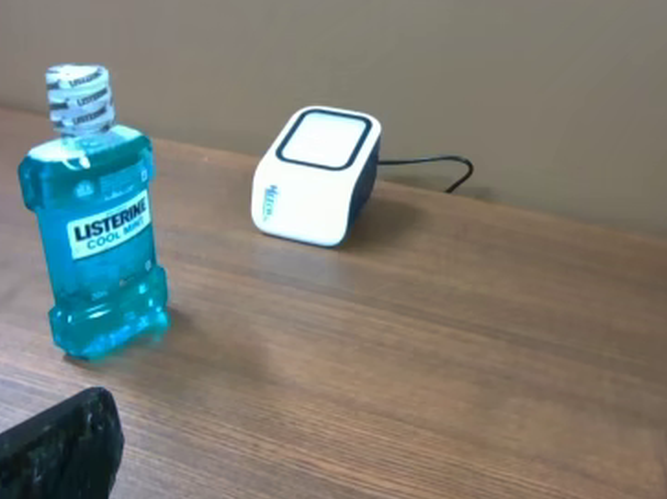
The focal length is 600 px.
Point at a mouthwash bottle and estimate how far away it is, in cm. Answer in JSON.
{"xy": [89, 171], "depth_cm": 32.4}
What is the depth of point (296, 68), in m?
0.66
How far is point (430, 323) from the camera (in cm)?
43.4
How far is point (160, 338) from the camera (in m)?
0.39
